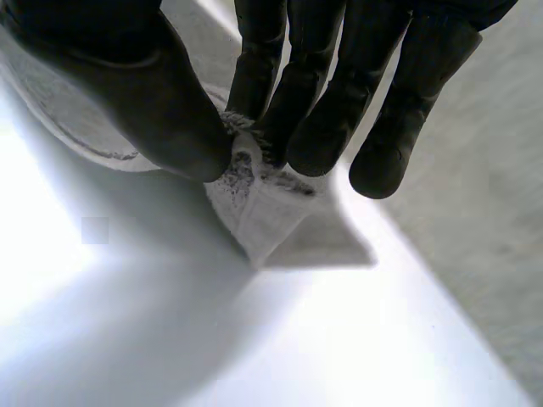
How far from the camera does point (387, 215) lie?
1.843ft

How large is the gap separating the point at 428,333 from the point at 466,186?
8.97 inches

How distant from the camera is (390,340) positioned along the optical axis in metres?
0.341

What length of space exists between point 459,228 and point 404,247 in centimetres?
8.4

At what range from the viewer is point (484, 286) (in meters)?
0.491

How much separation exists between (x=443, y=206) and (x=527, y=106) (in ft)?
0.558

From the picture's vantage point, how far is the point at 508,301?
0.475 metres

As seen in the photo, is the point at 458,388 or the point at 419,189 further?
the point at 419,189

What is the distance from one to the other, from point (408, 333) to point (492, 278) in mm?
209

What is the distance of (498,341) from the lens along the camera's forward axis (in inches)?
19.20

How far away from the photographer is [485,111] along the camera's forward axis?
0.466 meters

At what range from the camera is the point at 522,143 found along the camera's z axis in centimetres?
44.5

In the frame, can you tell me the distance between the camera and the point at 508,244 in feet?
1.533

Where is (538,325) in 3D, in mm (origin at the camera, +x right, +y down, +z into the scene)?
(373, 172, 457)

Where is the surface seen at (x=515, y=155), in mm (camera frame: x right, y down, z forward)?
(337, -62, 451)

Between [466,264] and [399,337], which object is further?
[466,264]

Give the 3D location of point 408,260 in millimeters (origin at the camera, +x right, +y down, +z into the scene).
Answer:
(213, 91, 507)

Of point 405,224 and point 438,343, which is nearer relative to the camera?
point 438,343

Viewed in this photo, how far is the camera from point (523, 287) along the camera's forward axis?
46.3cm

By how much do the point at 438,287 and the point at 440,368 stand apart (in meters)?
0.171

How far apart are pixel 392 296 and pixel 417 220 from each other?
0.603 ft
